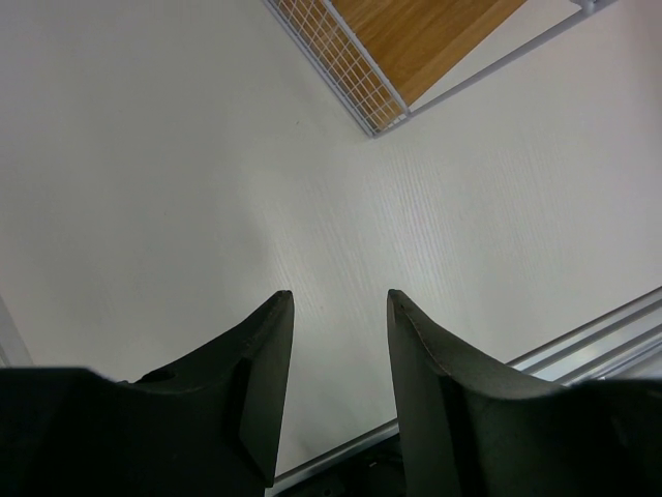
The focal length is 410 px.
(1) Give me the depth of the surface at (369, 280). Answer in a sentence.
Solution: It's about 39 cm away.
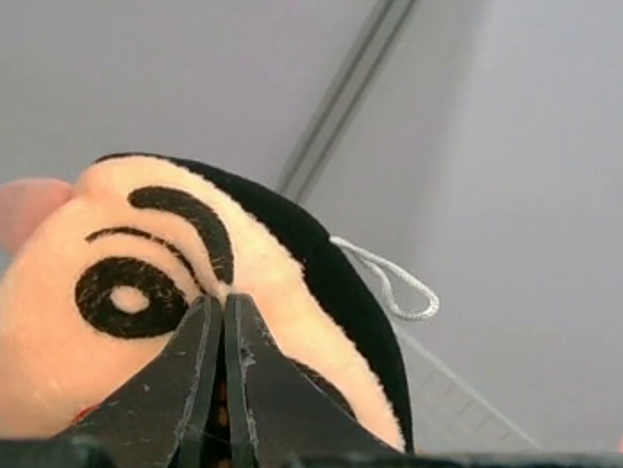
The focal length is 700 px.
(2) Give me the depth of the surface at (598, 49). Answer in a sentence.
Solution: It's about 64 cm away.
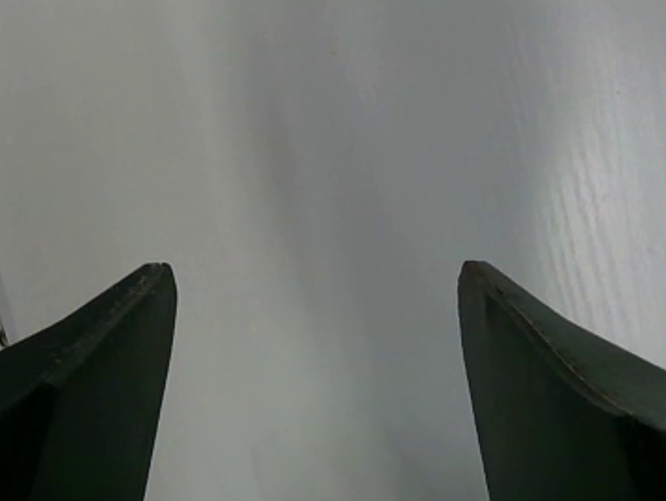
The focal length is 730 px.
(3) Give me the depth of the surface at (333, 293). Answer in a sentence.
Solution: It's about 31 cm away.
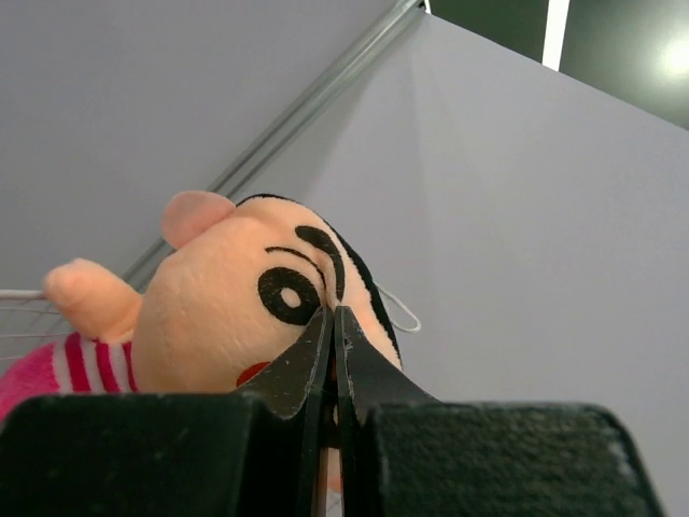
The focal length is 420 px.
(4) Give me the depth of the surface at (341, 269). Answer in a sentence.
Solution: It's about 15 cm away.
